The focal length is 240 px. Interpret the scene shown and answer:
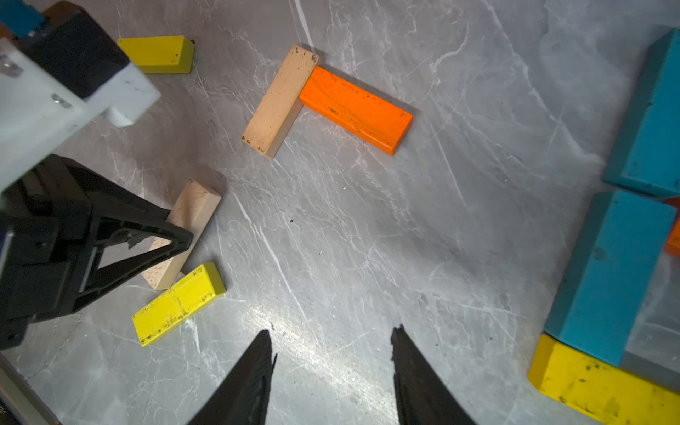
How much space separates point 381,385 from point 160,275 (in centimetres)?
19.9

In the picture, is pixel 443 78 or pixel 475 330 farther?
pixel 443 78

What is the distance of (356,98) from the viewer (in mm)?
188

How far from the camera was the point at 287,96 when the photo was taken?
8.00 inches

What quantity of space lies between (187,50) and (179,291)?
0.224 m

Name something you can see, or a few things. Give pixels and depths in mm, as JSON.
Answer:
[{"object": "yellow block", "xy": [603, 390], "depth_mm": 133}, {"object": "orange block", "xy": [355, 110], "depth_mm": 187}]

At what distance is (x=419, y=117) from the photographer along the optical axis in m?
0.188

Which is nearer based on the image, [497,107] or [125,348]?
[497,107]

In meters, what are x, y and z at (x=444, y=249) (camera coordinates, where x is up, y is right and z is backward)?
(-0.029, 0.082, -0.174)

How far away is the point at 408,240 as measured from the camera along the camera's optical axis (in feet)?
0.593

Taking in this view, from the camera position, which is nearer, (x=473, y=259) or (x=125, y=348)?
(x=473, y=259)

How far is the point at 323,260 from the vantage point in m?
0.196

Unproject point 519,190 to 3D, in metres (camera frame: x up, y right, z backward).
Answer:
(0.011, 0.130, -0.166)

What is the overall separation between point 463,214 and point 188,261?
0.244 metres

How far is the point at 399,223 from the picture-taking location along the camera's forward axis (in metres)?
0.184

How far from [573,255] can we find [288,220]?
20.0 cm

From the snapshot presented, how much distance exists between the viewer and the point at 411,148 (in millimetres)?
187

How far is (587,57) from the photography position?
16.3cm
